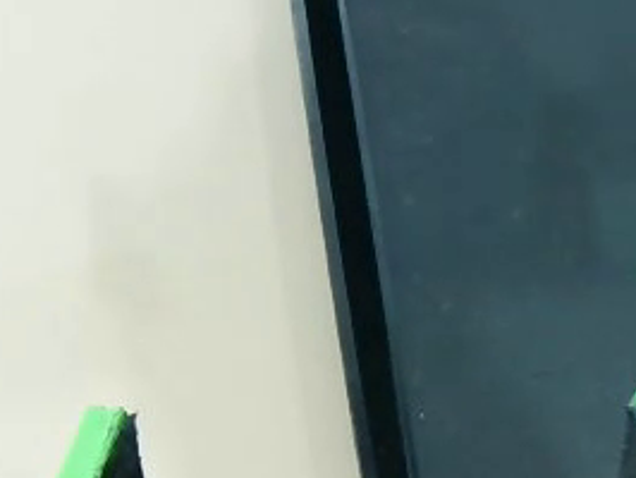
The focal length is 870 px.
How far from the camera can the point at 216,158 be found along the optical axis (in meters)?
0.276

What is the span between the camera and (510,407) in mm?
256

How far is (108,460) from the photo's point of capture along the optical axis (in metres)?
0.121

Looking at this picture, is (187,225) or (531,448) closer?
(531,448)

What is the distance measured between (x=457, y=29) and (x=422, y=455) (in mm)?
134

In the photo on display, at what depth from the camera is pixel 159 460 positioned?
0.267 meters

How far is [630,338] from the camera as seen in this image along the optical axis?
0.254 metres

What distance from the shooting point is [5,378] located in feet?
0.899

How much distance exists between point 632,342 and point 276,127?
5.17 inches

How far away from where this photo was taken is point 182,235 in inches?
10.79

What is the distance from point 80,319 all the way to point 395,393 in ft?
0.340

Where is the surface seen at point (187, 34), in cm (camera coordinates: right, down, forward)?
(-4.4, -6.8, 28.1)

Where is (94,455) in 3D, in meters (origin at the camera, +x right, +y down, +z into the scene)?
(-0.032, 0.031, 0.120)

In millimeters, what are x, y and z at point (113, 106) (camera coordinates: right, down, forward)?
(-68, -43, 281)

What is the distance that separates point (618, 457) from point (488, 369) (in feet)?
0.163

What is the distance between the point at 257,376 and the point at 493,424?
74mm

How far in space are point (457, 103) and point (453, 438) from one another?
104 millimetres

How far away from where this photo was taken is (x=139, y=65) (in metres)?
0.281

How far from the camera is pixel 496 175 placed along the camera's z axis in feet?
0.864
